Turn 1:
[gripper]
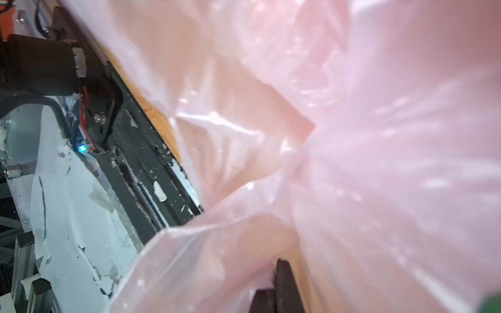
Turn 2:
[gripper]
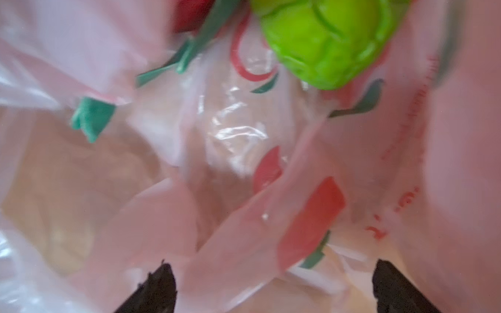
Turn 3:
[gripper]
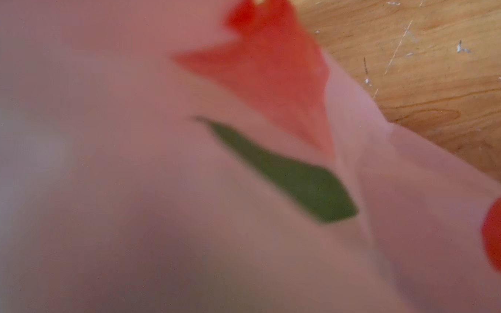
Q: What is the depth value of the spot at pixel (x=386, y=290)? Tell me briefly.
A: 10.6 cm or so.
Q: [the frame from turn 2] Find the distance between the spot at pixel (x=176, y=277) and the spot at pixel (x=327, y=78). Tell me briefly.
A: Best guess: 13.2 cm.
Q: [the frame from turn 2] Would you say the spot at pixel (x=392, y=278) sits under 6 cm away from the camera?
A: No.
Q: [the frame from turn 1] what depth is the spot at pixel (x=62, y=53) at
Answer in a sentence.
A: I'd estimate 30.1 cm.
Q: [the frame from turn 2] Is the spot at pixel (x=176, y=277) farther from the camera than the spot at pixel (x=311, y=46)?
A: Yes.
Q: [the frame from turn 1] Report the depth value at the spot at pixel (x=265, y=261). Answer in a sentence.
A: I'd estimate 12.6 cm.
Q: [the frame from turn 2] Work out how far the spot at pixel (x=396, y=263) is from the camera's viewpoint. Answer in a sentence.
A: The camera is 13.3 cm from the spot at pixel (x=396, y=263).
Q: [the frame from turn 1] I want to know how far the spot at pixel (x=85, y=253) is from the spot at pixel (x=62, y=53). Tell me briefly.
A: Roughly 28.3 cm.
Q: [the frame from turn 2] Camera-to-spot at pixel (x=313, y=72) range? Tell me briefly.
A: Maybe 10.7 cm.
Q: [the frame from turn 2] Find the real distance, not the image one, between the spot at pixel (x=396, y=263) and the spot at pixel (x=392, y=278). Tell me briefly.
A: Just about 6.4 cm.
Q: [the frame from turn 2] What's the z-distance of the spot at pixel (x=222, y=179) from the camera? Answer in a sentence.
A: The camera is 16.8 cm from the spot at pixel (x=222, y=179).
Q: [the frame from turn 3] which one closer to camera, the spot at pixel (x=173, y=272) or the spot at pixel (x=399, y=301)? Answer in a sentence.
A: The closer one is the spot at pixel (x=399, y=301).
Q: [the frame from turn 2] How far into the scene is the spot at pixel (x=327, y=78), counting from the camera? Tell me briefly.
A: 10.8 cm.
